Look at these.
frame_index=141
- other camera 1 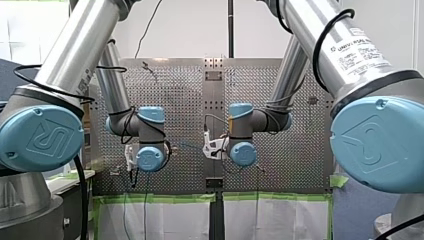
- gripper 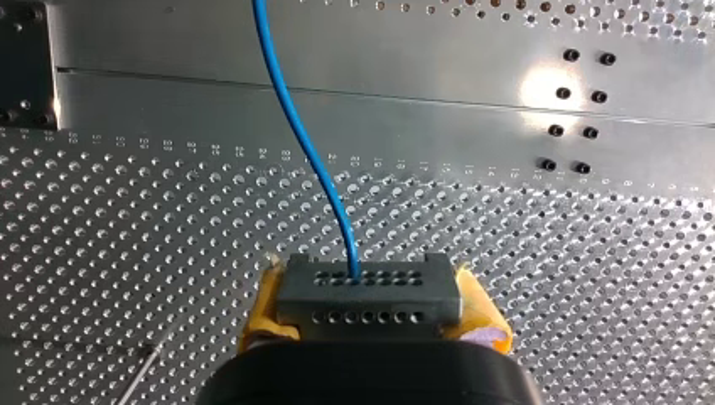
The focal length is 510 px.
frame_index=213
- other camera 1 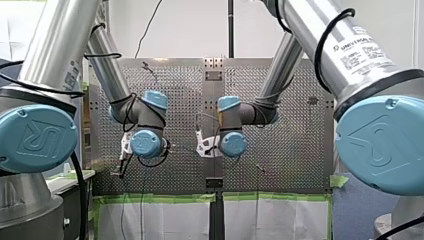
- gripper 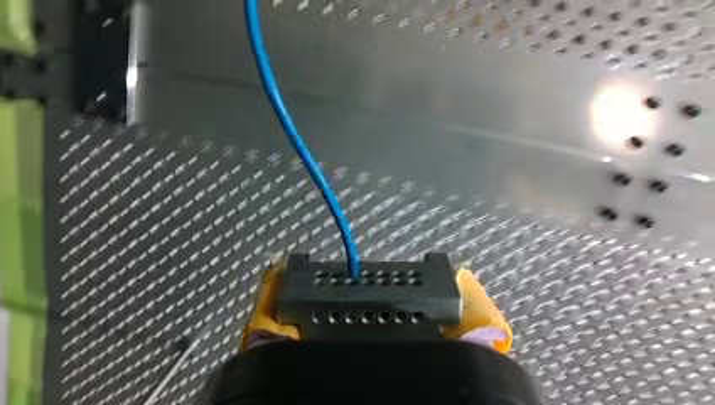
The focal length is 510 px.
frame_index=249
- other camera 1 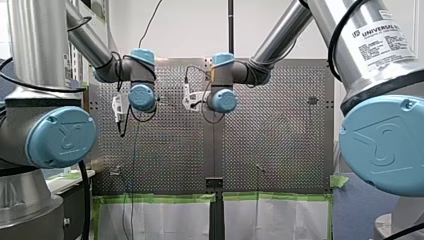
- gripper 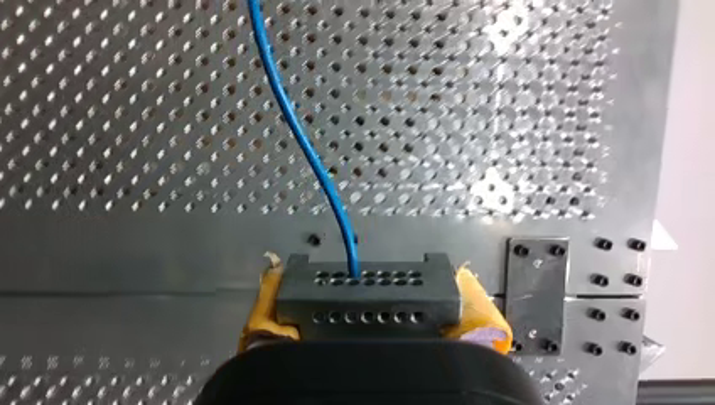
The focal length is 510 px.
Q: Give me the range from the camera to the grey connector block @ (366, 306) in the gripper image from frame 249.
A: 109 mm.
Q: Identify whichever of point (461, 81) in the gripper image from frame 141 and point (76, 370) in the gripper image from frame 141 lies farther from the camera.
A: I think point (76, 370) in the gripper image from frame 141.
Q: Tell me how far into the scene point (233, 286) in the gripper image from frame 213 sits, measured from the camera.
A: Roughly 486 mm from the viewpoint.
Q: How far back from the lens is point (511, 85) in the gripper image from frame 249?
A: Depth: 404 mm.
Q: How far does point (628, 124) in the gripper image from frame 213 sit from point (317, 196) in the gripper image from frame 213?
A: Best guess: 257 mm.
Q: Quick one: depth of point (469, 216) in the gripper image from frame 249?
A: Somewhere near 416 mm.
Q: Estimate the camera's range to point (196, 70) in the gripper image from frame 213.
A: 425 mm or so.
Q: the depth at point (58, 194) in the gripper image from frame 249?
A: Depth: 390 mm.
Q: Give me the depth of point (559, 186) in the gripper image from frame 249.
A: Somewhere near 418 mm.
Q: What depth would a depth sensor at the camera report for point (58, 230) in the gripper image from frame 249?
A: Roughly 394 mm.
